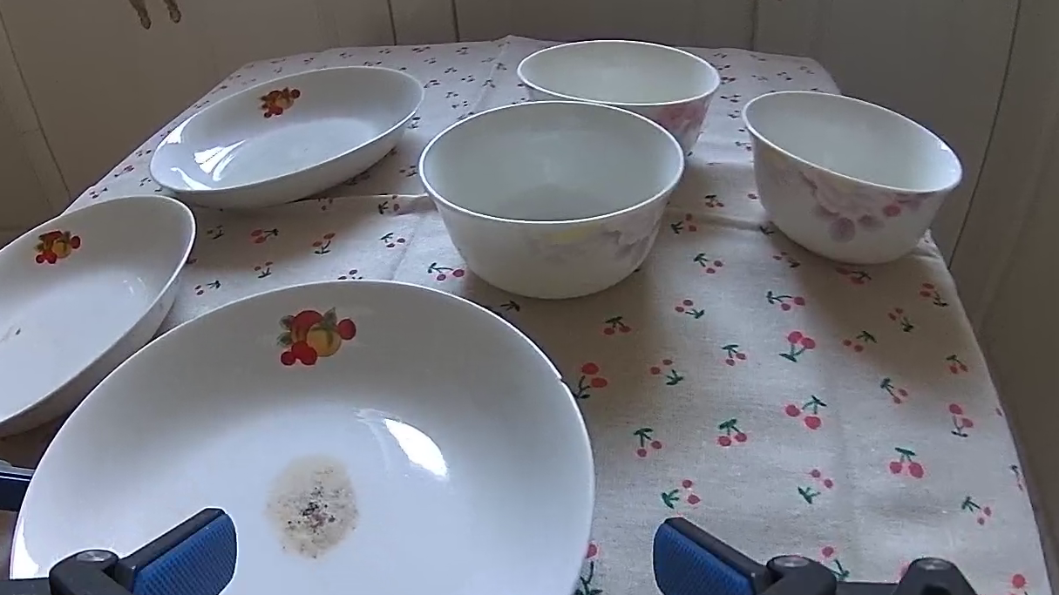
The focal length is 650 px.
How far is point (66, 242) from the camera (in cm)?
33.8
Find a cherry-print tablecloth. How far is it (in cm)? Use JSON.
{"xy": [773, 382], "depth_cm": 21.7}
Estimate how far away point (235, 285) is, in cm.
30.7
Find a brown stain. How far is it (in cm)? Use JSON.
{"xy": [338, 468], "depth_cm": 21.0}
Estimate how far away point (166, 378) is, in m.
0.23
